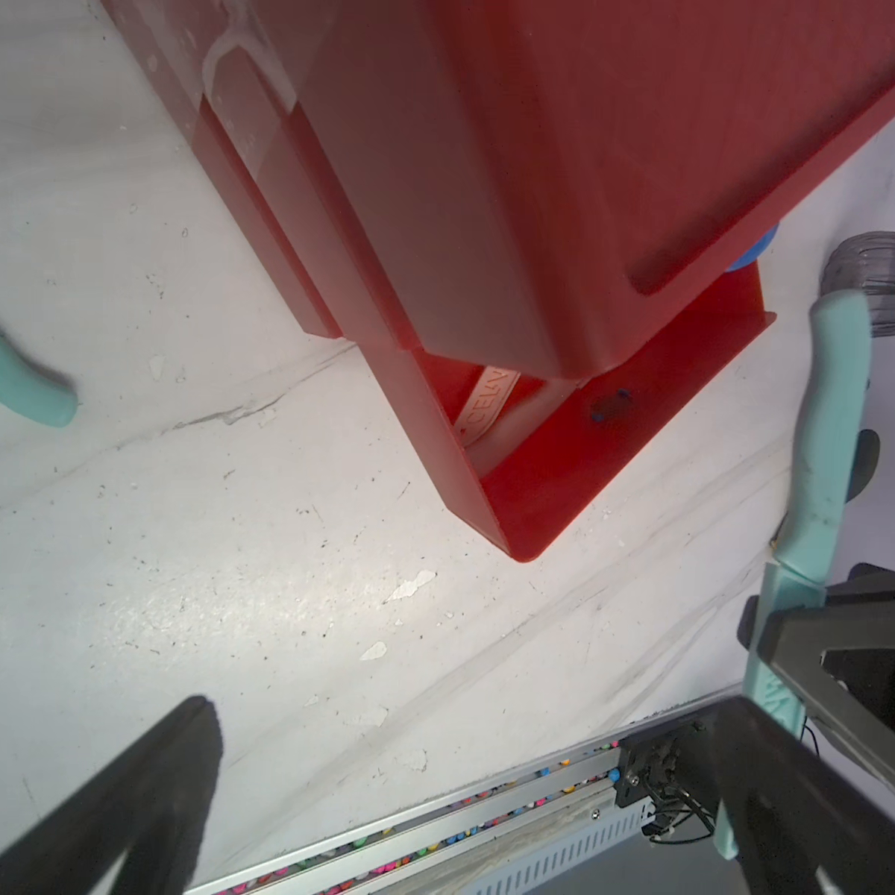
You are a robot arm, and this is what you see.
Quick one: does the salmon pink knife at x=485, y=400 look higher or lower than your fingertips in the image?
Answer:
higher
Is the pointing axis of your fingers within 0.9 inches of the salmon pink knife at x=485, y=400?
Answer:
yes
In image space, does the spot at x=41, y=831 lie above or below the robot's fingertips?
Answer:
below
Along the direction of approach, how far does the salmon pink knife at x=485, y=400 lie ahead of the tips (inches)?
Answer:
6.7 inches
